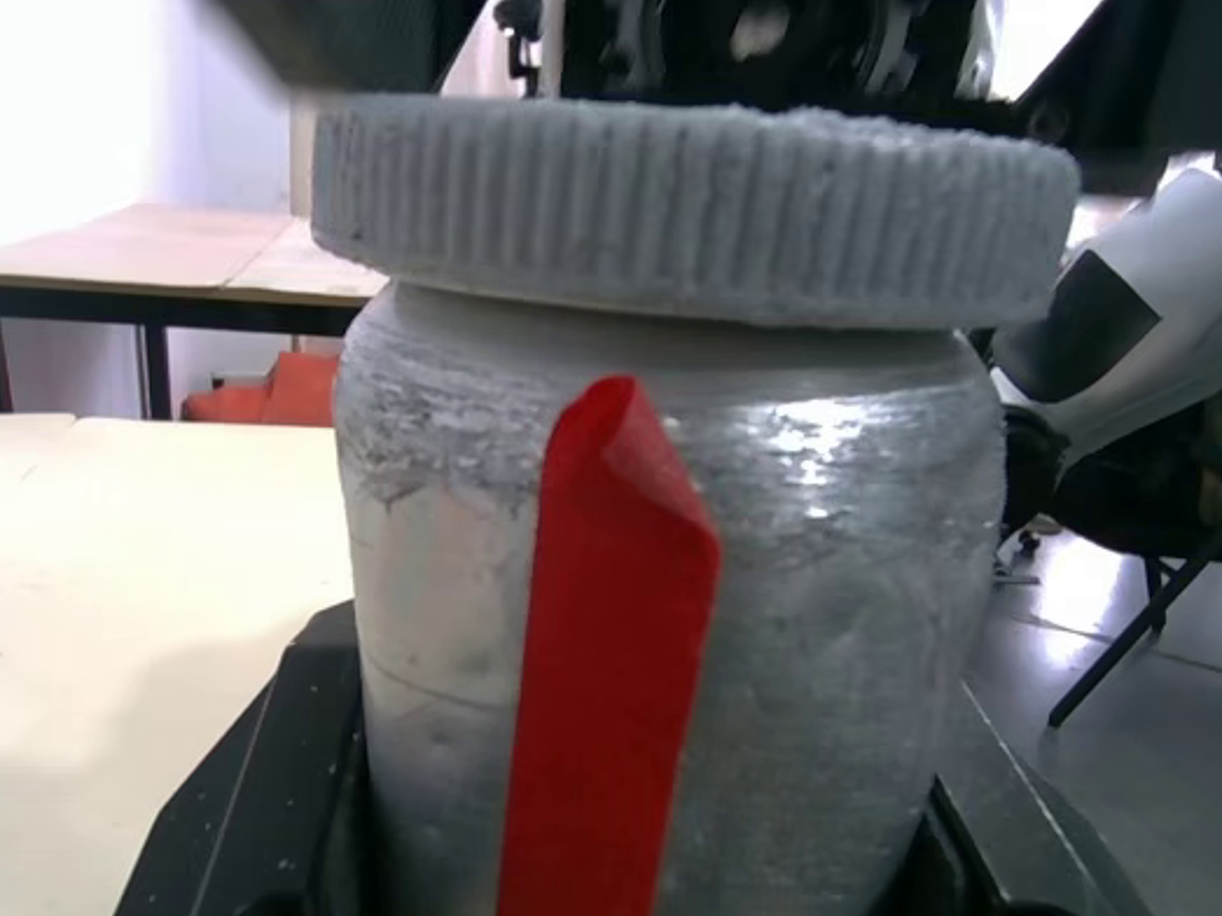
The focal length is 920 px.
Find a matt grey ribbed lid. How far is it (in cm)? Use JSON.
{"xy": [489, 220], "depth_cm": 5.6}
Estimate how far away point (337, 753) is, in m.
0.066
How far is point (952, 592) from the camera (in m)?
0.061
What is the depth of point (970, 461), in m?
0.062
